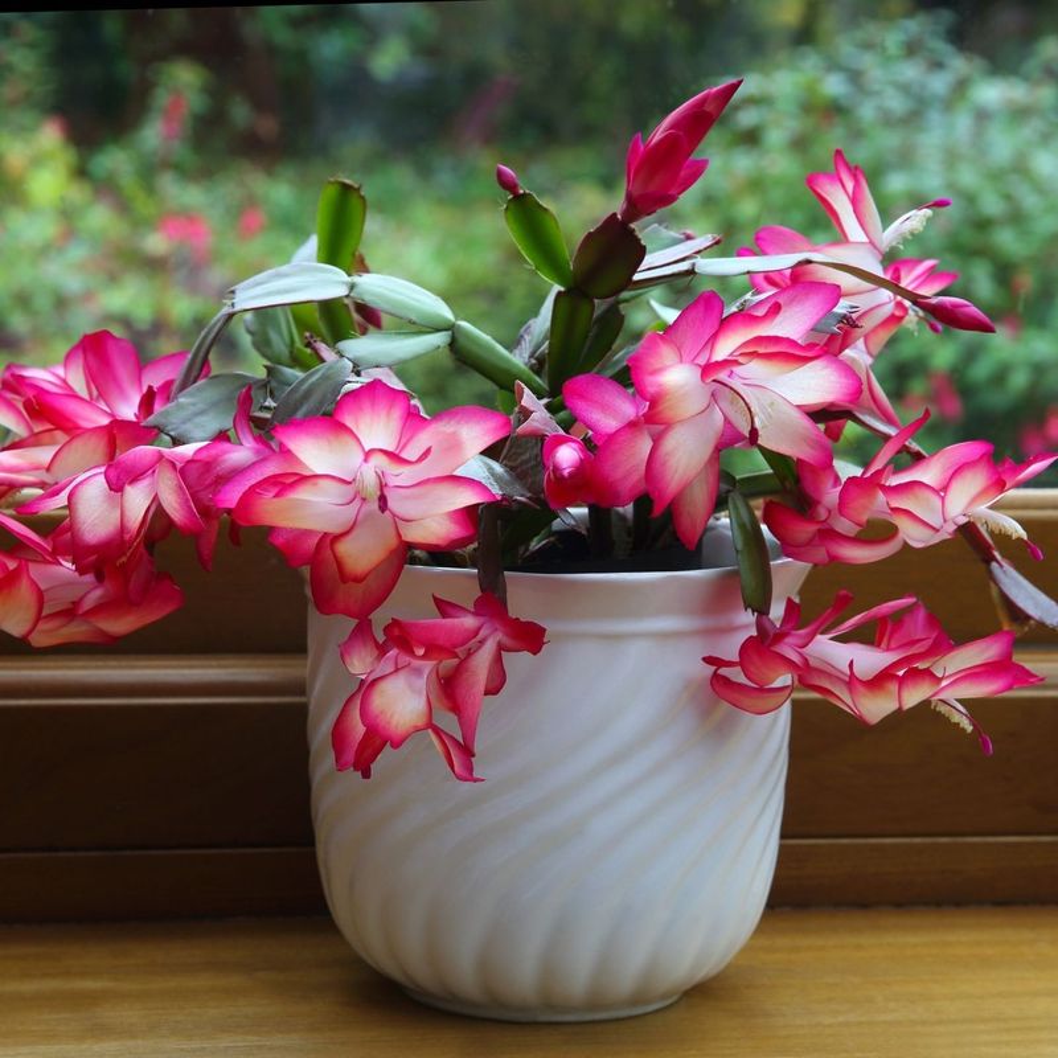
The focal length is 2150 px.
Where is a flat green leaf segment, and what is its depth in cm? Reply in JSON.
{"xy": [750, 554], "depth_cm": 64.1}
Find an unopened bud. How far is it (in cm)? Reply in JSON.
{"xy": [956, 314], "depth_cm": 63.9}
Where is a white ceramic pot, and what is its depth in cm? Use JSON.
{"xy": [562, 804], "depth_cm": 65.4}
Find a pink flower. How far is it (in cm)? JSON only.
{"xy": [869, 667], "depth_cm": 64.5}
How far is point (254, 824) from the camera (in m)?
0.806
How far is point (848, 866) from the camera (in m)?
0.817
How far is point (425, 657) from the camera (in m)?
0.601
